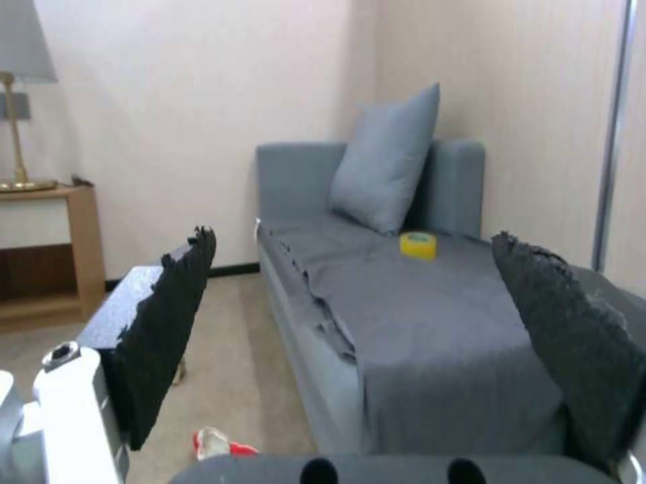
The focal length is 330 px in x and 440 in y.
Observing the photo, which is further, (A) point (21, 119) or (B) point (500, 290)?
(A) point (21, 119)

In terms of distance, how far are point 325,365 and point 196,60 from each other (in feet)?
5.149

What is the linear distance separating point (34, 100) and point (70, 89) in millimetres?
155

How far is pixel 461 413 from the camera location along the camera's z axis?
22.09 inches

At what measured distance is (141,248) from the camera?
1771 mm

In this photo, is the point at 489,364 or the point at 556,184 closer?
the point at 489,364

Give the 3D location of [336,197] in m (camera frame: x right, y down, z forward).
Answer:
(0.063, -0.172, 1.692)

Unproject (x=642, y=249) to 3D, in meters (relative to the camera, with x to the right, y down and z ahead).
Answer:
(0.773, 0.015, 0.788)

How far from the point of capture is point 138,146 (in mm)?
1699

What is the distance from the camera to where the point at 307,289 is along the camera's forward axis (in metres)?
0.818

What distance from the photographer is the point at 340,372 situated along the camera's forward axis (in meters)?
0.567

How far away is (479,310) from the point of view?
2.364 ft

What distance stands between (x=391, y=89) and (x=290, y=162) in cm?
66.7

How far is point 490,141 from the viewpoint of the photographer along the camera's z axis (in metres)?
1.234

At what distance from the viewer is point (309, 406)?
34.09 inches

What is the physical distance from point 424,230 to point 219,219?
1.147m

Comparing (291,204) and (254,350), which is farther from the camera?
(291,204)
